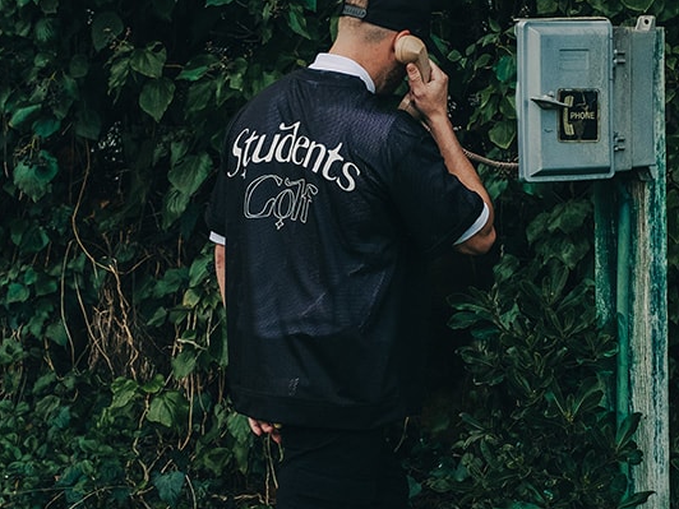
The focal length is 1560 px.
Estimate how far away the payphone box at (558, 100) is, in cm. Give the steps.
Edges: (563, 18), (565, 181)
True span ≈ 38.7 cm
Apparent span = √((565 - 563)² + (181 - 18)²) = 163 px
Distance from the camera = focal length · true span / apparent span = 1560 · 38.7 / 163 = 370.4 cm
